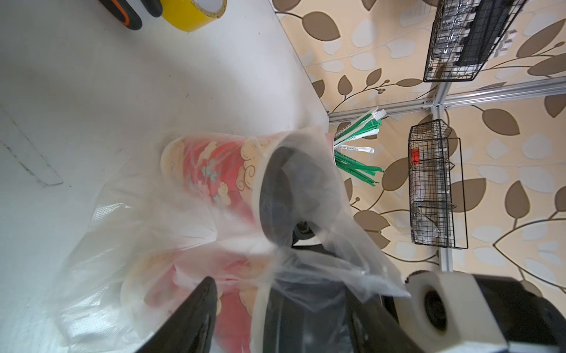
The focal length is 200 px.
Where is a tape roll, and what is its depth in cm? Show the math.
Position in the image: (187, 13)
Edge pixels: (162, 15), (221, 15)
Apparent size = 221 − 162 = 59 px
Physical size ≈ 6.8 cm
Depth = focal length × physical size / apparent size = 200 × 6.8 / 59 = 23.1 cm
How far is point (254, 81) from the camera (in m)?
0.397
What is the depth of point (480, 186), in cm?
65.0
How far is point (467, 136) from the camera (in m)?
0.693
